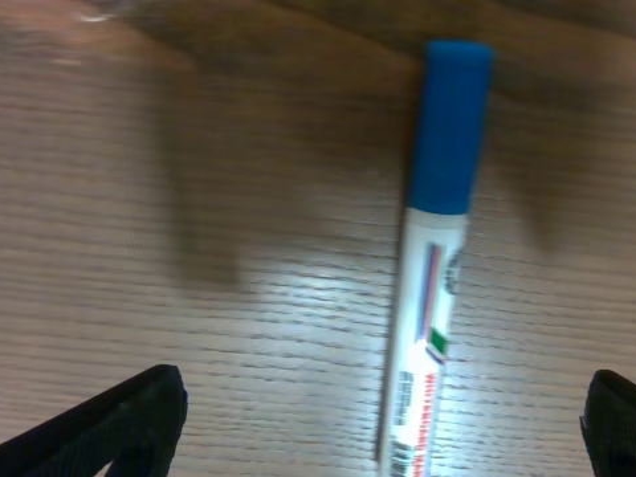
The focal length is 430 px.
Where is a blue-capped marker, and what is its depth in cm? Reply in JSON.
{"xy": [459, 65], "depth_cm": 9.5}
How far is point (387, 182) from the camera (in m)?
0.12
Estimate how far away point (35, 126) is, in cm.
11.1
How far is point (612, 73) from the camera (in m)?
0.11
